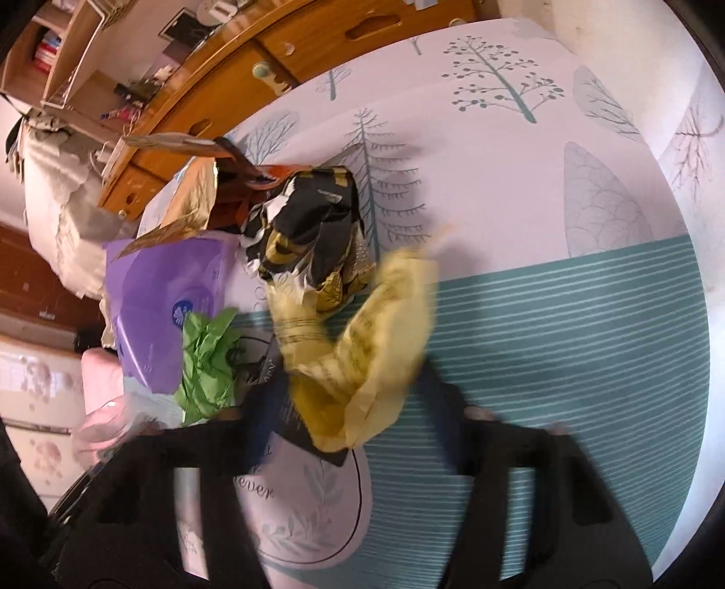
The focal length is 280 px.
- Please compare the spot at <285, 247> and the spot at <400, 384> and say which is nearer to the camera.
(A) the spot at <400, 384>
(B) the spot at <285, 247>
- A
- how far is it the spot at <400, 384> to the spot at <331, 374>
(A) 9.8 centimeters
(B) 1.5 centimeters
(C) 2.7 centimeters
(D) 5.2 centimeters
- C
- Work out how far the spot at <230, 418> is from the camera's viewpoint.
(A) 15.6 centimeters
(B) 3.3 centimeters
(C) 1.5 centimeters
(D) 7.2 centimeters
- D
- Depth to the spot at <369, 378>, please.
(A) 42.0 centimeters
(B) 25.7 centimeters
(C) 15.7 centimeters
(D) 9.6 centimeters
- D
- Based on this photo, what's the distance between the spot at <285, 247> and the spot at <369, 378>?
(A) 4.1 centimeters
(B) 7.5 centimeters
- B
- From where this photo was taken, how far away is the spot at <552, 410>?
(A) 16.5 centimeters
(B) 28.3 centimeters
(C) 9.6 centimeters
(D) 48.8 centimeters
- C
